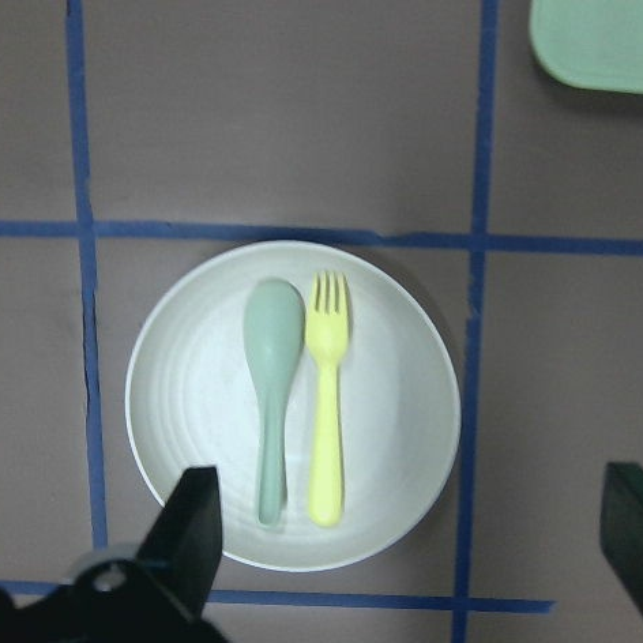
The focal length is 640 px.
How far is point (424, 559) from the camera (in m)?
0.420
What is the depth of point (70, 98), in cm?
36.6
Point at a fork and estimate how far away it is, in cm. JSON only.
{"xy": [327, 326], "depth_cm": 37.7}
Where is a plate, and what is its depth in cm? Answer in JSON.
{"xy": [191, 398], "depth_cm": 39.9}
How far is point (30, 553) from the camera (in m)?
0.416
